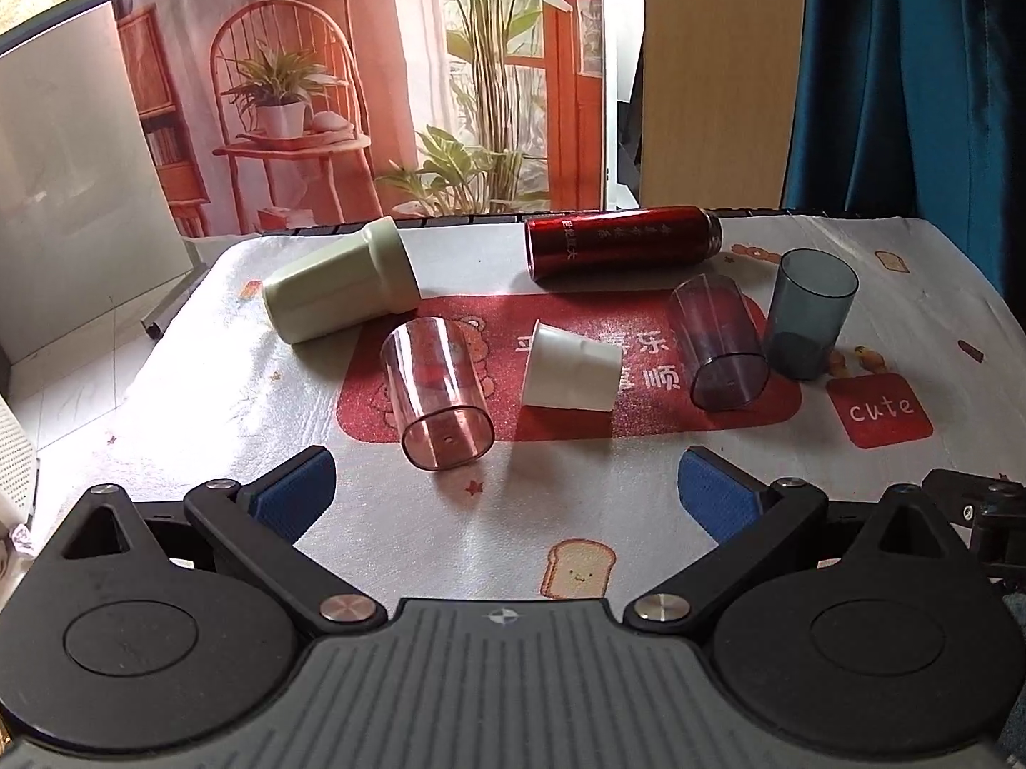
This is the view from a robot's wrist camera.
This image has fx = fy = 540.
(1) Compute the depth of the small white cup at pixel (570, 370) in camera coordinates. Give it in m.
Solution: 0.366 m
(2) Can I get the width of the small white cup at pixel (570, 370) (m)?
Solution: 0.067 m
